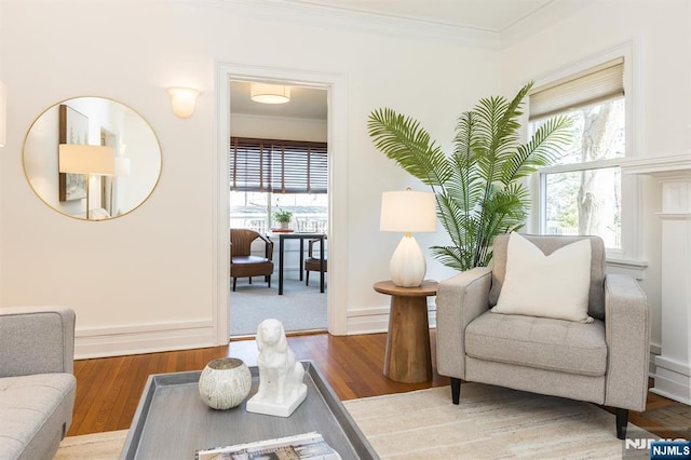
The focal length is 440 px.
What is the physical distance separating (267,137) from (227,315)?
4.16 meters

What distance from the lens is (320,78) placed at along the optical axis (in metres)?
3.48

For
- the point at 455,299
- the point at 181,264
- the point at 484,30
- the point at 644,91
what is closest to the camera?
the point at 455,299

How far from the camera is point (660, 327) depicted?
2613 mm

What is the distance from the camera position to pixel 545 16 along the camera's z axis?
11.3ft

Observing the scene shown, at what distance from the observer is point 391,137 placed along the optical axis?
3416 millimetres

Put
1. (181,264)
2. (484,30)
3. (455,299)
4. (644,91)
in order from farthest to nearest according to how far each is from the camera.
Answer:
(484,30)
(181,264)
(644,91)
(455,299)

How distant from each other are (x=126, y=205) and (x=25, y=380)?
5.95 ft

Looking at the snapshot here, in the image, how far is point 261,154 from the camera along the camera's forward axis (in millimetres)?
6844

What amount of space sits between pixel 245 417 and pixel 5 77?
289 cm

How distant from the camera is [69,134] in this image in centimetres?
292

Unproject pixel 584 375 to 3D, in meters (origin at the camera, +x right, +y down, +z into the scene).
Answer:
(1.06, 0.64, 1.93)

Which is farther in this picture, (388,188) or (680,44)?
(388,188)

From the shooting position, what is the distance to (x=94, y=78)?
117 inches

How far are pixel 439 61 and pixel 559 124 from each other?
4.02 feet

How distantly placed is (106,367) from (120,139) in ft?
5.02

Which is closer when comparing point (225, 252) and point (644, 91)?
point (644, 91)

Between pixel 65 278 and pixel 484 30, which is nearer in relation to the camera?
pixel 65 278

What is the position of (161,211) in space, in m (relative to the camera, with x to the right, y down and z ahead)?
(-1.33, -0.14, 3.14)

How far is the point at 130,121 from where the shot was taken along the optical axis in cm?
305

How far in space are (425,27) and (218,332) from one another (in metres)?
3.01

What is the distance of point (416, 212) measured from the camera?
8.49 feet

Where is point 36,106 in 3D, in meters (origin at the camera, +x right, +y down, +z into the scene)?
(-2.04, -0.81, 2.87)
